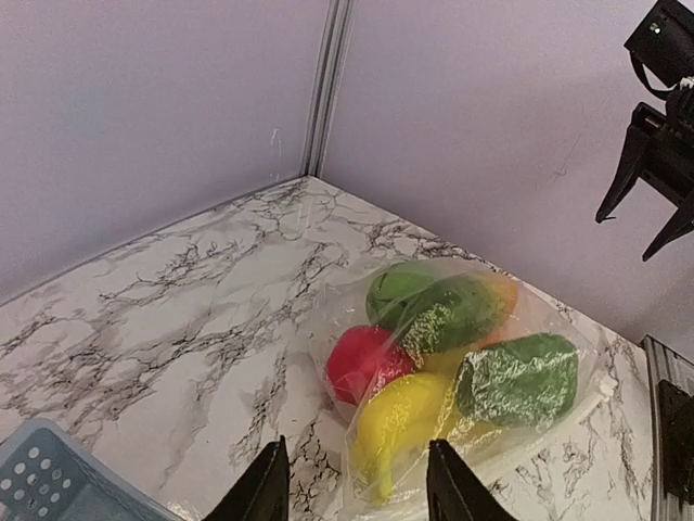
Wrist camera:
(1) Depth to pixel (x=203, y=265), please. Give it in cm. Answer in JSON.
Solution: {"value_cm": 42.8}
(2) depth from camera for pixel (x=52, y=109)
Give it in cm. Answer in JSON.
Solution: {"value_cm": 28.1}
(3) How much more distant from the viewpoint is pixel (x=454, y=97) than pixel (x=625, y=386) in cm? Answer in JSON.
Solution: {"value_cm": 14.8}
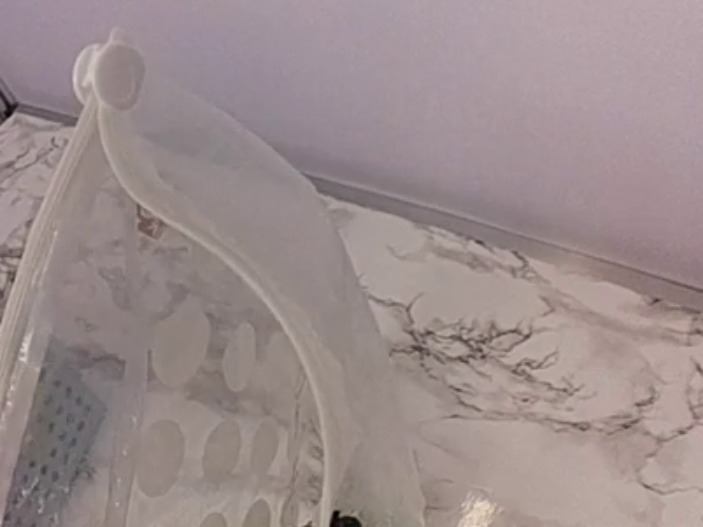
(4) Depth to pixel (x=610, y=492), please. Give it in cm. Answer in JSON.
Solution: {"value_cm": 34.6}
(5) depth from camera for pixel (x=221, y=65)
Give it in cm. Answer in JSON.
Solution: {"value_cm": 52.9}
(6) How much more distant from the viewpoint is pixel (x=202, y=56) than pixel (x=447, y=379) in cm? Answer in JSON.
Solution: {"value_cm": 11.3}
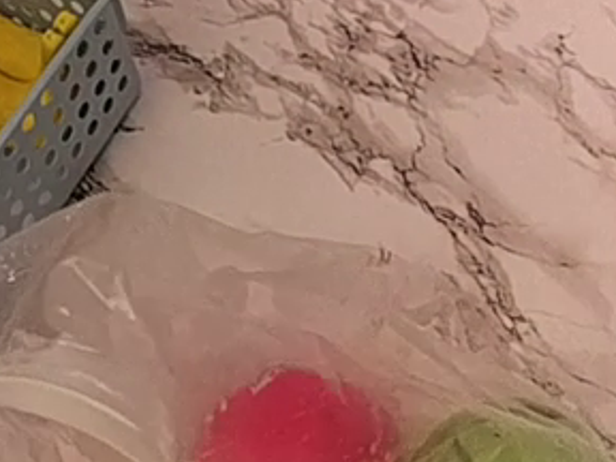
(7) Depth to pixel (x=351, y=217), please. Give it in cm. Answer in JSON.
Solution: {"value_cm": 35.4}
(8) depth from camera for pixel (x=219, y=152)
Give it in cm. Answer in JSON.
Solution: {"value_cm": 37.6}
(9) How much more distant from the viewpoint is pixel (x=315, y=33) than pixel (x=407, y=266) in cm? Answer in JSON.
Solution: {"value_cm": 6.5}
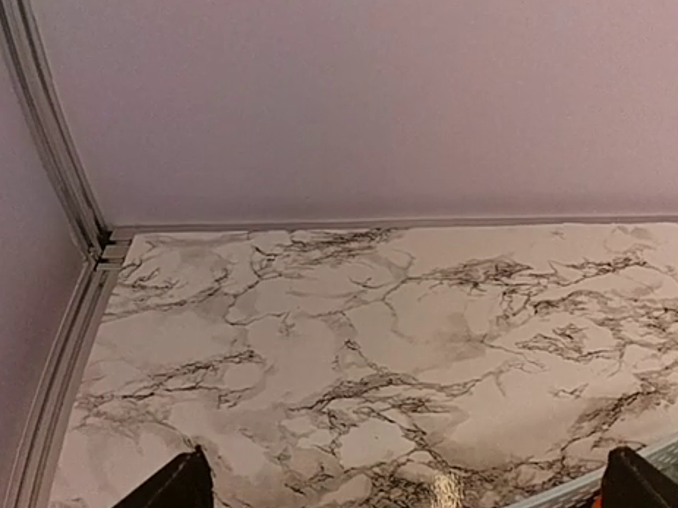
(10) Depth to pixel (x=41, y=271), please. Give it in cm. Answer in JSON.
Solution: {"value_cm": 47.7}
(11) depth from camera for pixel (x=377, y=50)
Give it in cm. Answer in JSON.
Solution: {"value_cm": 42.1}
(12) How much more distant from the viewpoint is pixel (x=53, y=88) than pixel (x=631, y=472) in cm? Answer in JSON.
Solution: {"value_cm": 37.3}
